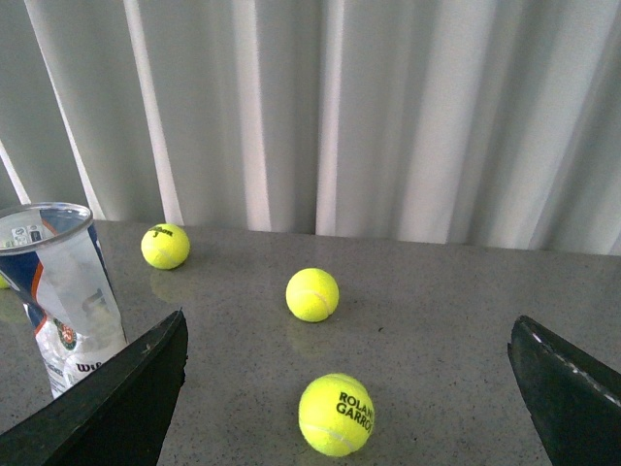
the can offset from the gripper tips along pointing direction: 13.3 cm
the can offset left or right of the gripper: 17.8 cm to the left
